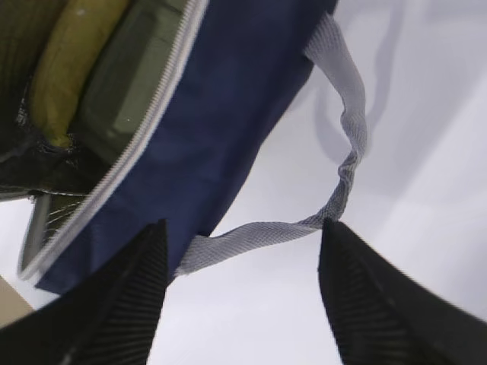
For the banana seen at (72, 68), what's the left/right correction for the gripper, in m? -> Left: 0.120 m.
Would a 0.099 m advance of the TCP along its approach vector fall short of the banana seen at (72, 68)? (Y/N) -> Y.
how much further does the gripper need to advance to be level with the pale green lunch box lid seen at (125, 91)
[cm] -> 19.3 cm.
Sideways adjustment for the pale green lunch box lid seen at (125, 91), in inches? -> Left: 3.4 in.
